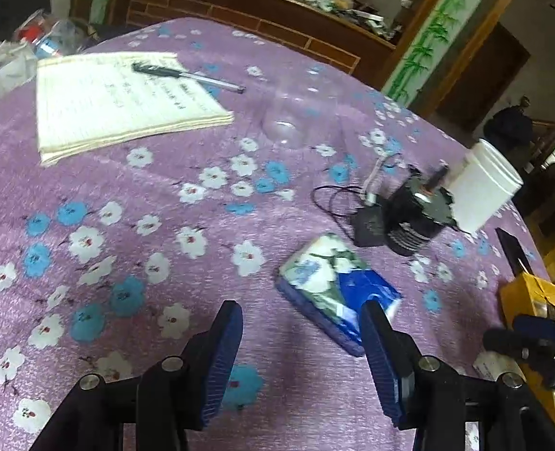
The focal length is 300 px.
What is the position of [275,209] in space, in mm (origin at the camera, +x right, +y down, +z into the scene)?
(-1, -12, 226)

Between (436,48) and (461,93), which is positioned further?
(461,93)

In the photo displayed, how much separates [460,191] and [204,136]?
30.6 centimetres

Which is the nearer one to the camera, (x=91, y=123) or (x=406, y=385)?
(x=406, y=385)

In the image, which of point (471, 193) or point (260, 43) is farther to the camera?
point (260, 43)

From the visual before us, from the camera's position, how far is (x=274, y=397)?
0.139 meters

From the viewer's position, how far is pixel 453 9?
82.7 cm

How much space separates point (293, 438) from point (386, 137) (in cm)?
41.3

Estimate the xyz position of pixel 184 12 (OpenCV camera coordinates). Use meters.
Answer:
(-0.371, -0.809, 0.869)

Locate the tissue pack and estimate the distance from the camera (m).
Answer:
[339,291], 0.169 m

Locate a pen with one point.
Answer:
(187,77)

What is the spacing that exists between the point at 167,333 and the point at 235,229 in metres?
0.083

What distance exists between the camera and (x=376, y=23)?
0.889m

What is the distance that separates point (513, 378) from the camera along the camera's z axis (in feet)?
0.188

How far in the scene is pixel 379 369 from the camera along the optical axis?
84 millimetres

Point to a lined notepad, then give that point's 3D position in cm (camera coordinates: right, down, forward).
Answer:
(123, 108), at (-14.6, -10.9, 23.4)

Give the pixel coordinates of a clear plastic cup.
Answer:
(288, 118)

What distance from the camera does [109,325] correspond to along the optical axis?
13.0 centimetres

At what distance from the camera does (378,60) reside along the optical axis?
38.07 inches

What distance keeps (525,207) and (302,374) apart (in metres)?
2.950

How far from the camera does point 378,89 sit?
106.4 centimetres
